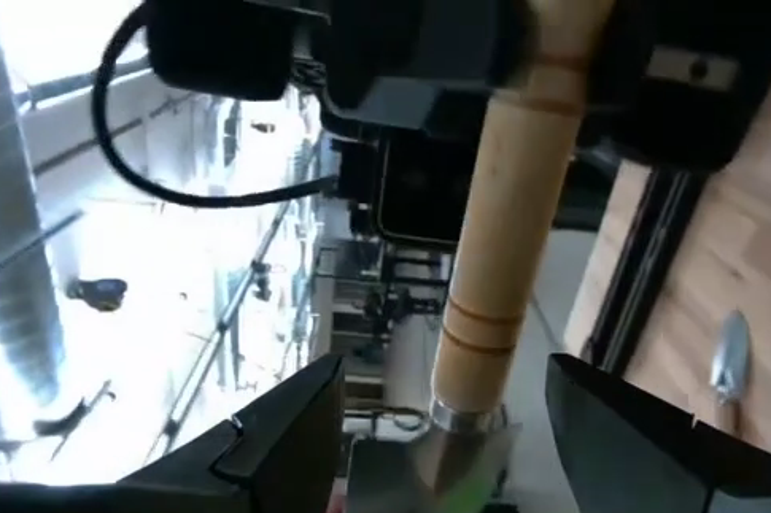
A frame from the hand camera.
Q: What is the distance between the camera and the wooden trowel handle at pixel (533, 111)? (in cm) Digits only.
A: 8.9
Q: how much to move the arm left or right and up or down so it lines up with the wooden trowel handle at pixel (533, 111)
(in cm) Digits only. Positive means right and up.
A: (1.1, 5.4)
